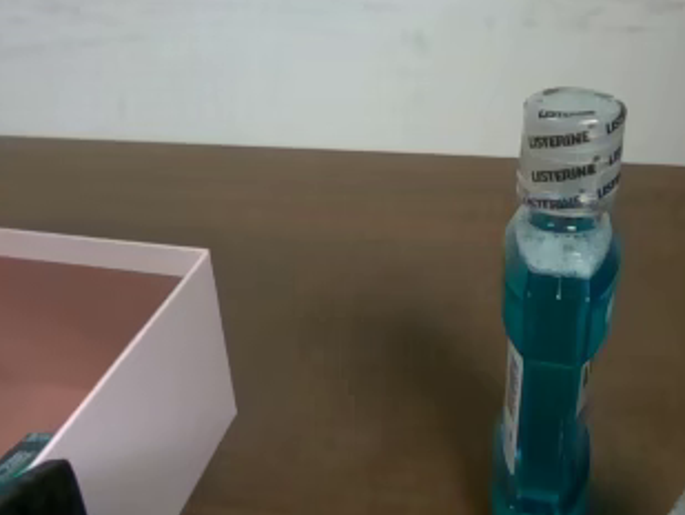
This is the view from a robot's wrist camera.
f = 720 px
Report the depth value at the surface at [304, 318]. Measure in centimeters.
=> 42.7 centimeters.
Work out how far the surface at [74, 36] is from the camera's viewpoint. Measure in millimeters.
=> I'd say 636 millimeters.
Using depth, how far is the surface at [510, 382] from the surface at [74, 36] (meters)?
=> Just about 0.538 meters.
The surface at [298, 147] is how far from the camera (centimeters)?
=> Maybe 64.6 centimeters.
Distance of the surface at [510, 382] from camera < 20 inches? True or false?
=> true
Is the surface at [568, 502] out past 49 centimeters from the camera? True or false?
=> false
